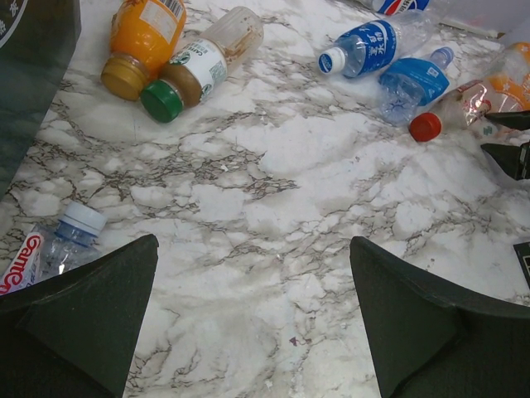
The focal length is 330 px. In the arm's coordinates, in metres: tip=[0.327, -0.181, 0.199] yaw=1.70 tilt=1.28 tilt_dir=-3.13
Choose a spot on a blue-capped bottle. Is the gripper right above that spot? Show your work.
Blue-capped bottle: at (379, 41)
Where the gripper would land: (189, 289)
Error right in the picture ≈ 0.215 m
Error up in the picture ≈ 0.327 m
Picture right, in the arm's axes = (cos(yaw), sin(yaw)) = (cos(1.70), sin(1.70)) = (-0.129, 0.992)
Picture up, in the arm's axes = (-sin(yaw), cos(yaw)) = (-0.992, -0.129)
Move = error right × picture right + error up × picture up = 0.215 × (-0.129, 0.992) + 0.327 × (-0.992, -0.129) = (-0.352, 0.171) m
New position = tip + move = (0.327, -0.181) + (-0.352, 0.171) = (-0.025, -0.010) m
Distance to move = √((-0.352)² + 0.171²) = 0.391 m
Lined up (within 0.02 m)? 0.391 ≥ 0.02, so no
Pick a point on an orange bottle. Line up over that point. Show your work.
Orange bottle: at (147, 26)
Where the gripper would land: (189, 289)
Error right in the picture ≈ -0.072 m
Error up in the picture ≈ 0.238 m
Picture right, in the arm's axes = (cos(yaw), sin(yaw)) = (cos(1.70), sin(1.70)) = (-0.129, 0.992)
Picture up, in the arm's axes = (-sin(yaw), cos(yaw)) = (-0.992, -0.129)
Move = error right × picture right + error up × picture up = -0.072 × (-0.129, 0.992) + 0.238 × (-0.992, -0.129) = (-0.227, -0.102) m
New position = tip + move = (0.327, -0.181) + (-0.227, -0.102) = (0.100, -0.283) m
Distance to move = √((-0.227)² + (-0.102)²) = 0.249 m
Lined up to begin with (within 0.02 m)? 0.249 ≥ 0.02, so no
